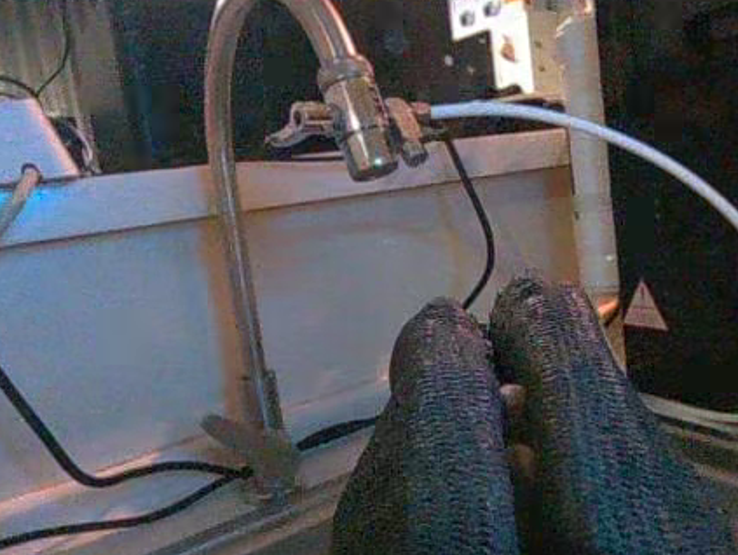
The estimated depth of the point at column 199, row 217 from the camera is 49.3 centimetres.
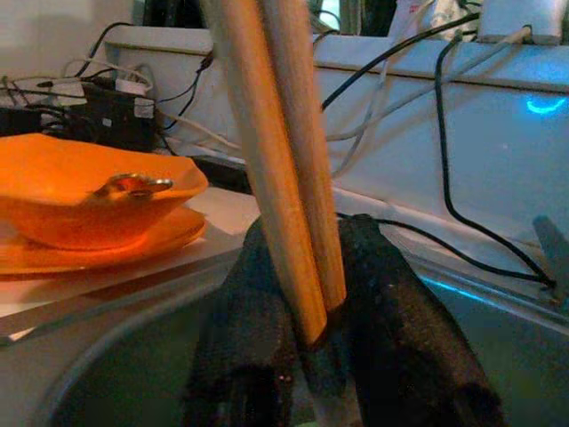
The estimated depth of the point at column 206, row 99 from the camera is 63.6 centimetres.
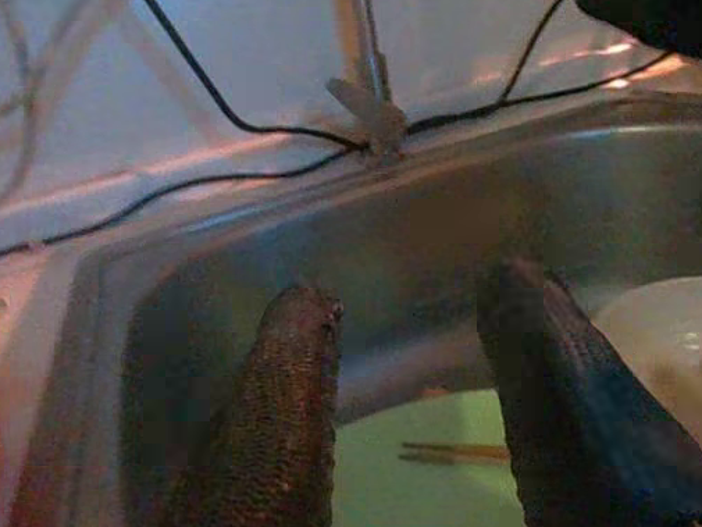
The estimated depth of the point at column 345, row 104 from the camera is 43.6 centimetres.
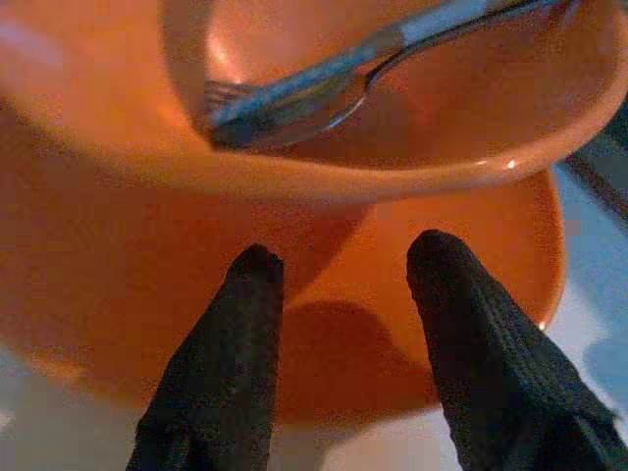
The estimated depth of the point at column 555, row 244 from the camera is 13.0 centimetres.
